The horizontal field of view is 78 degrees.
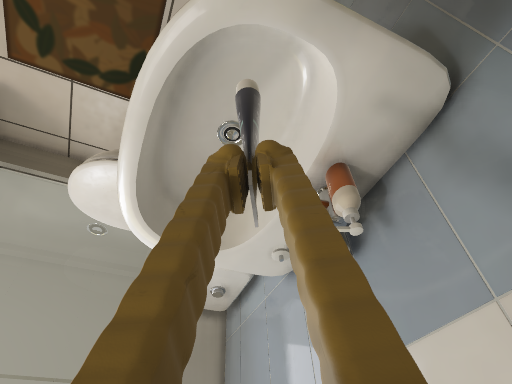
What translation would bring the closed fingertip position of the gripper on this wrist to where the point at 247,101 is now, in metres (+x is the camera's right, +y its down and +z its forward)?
(-0.005, -0.066, 0.052)

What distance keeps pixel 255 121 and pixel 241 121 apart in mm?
12

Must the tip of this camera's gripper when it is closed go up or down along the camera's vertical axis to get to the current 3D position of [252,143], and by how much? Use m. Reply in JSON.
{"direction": "up", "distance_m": 0.021}

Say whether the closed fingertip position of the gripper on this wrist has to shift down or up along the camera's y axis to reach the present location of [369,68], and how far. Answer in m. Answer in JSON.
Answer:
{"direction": "up", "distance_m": 0.167}

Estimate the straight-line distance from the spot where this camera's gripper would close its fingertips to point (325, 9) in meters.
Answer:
0.30

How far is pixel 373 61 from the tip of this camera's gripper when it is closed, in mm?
336

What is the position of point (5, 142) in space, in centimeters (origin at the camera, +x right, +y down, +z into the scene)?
(-114.9, -22.7, 146.1)

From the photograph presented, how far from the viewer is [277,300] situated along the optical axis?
0.89 meters

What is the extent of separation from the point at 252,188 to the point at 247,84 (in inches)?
6.22

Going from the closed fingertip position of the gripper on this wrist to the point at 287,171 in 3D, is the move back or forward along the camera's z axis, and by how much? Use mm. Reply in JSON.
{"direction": "back", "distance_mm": 49}

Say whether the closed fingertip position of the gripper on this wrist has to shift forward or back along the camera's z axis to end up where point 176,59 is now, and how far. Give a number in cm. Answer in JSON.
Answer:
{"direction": "forward", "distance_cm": 21.9}

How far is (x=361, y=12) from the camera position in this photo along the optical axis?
2.918 feet

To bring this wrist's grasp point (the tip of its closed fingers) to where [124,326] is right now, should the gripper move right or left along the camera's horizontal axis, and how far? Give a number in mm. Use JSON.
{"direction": "left", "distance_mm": 33}

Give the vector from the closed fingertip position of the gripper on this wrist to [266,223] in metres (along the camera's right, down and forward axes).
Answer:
(0.027, 0.086, 0.482)

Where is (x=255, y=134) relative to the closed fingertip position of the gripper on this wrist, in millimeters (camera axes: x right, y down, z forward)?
(3, -30, 19)

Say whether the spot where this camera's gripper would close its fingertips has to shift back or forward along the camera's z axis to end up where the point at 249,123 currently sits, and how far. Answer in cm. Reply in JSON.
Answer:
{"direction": "forward", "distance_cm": 2.1}

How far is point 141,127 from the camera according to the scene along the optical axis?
52.5cm

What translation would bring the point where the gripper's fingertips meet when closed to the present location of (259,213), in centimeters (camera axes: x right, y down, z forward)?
(1.1, 6.6, 52.0)

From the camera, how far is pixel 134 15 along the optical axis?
1132mm
